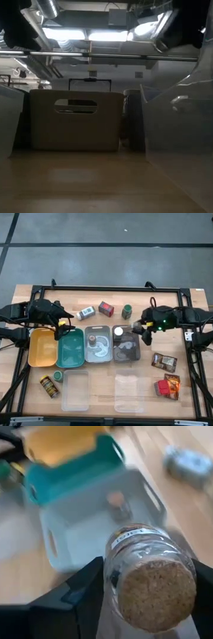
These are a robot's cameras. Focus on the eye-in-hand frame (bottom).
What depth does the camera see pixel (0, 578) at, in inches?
16.2 inches
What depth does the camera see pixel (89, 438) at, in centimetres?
56.8 centimetres
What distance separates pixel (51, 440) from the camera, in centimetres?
55.8 centimetres
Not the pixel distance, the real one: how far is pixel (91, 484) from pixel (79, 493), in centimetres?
2.8 centimetres
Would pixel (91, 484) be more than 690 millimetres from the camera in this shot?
No
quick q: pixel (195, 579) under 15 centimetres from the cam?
Yes
